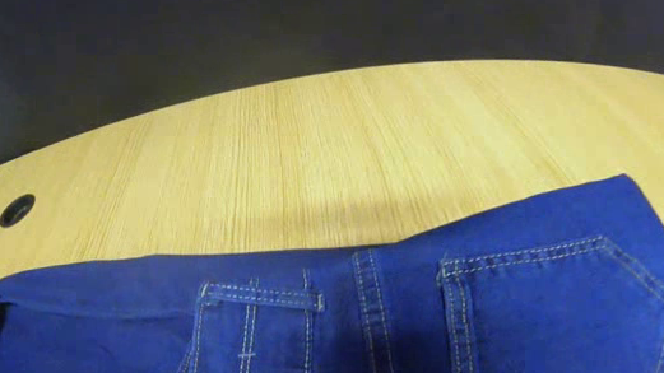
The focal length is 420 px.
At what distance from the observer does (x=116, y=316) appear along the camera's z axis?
0.21m

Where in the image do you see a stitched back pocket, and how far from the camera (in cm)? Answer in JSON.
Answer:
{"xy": [557, 358], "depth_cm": 14.1}

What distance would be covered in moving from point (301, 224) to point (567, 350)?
0.19m

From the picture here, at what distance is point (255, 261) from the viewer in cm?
21.2

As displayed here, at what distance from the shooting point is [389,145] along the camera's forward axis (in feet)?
1.11

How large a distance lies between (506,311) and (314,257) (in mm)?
100

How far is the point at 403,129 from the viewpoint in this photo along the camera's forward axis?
354 millimetres

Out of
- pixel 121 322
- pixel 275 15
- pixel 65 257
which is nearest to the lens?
pixel 121 322

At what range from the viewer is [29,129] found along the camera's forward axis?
0.38 meters

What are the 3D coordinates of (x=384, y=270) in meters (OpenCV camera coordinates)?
(0.025, 0.043, 0.187)

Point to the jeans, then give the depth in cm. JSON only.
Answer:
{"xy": [296, 371], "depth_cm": 15.2}

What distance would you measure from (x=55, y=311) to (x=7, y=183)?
29.1 cm

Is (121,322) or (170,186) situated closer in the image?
(121,322)

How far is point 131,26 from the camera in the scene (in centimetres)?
33.5

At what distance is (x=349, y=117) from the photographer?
0.38m

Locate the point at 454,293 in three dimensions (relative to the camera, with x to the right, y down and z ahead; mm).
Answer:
(57, 50, 173)

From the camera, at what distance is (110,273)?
22.1 centimetres

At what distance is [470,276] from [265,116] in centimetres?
27.7

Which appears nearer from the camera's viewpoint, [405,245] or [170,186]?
[405,245]
